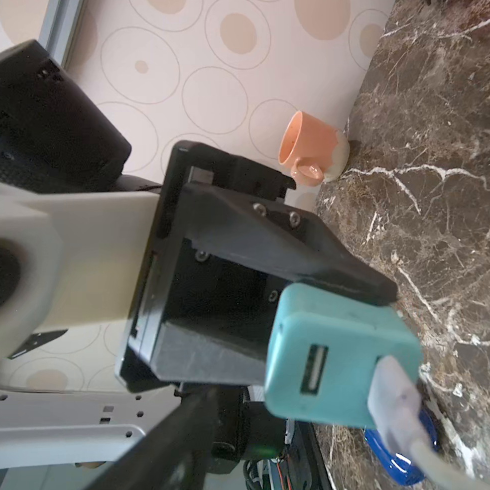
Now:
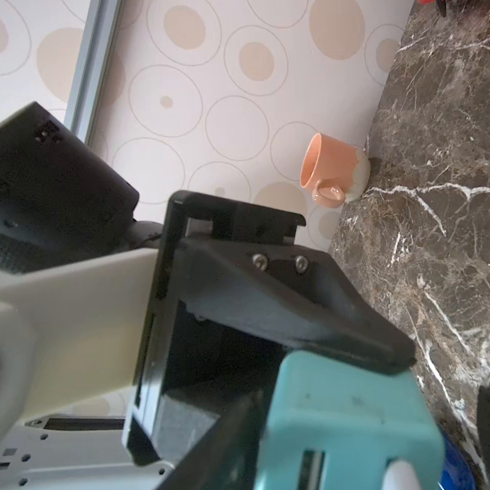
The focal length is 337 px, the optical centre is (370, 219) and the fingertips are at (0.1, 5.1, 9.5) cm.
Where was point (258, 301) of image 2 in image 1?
[261, 240]
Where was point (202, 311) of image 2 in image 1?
[206, 247]
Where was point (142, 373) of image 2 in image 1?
[140, 306]
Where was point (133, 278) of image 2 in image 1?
[136, 217]
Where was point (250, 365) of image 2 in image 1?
[240, 309]
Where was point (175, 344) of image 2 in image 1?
[177, 279]
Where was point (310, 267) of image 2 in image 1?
[302, 223]
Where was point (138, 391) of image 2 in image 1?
[134, 323]
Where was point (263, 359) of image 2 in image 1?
[252, 306]
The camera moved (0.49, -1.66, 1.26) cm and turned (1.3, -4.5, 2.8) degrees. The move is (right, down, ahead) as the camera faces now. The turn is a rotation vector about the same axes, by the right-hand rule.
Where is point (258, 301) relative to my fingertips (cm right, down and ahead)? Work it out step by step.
Match in image 1: (261, 240)
Lens distortion: small, but non-square pixels can throw off triangulation
Depth ≈ 10.8 cm
Right of the camera = (x - centre x) · depth / focal length = (258 - 370) · 10.8 / 337 = -3.6 cm
Down from the camera = (y - centre y) · depth / focal length = (301 - 219) · 10.8 / 337 = 2.6 cm
Offset = (right, down, depth) - fingertips = (-3.6, 2.6, 10.8) - (0.1, 5.1, 9.5) = (-3.7, -2.5, 1.3) cm
Would the fingertips close on that exact spot? no
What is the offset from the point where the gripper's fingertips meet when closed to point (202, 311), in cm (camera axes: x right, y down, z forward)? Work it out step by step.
Match in image 1: (206, 247)
Lens distortion: small, but non-square pixels can throw off triangulation
Depth ≈ 11.6 cm
Right of the camera ≈ -5.8 cm
Down from the camera ≈ 2.9 cm
Offset = (right, down, depth) - fingertips = (-5.8, 2.9, 11.6) - (0.1, 5.1, 9.5) = (-5.9, -2.2, 2.1) cm
Would the fingertips close on that exact spot? no
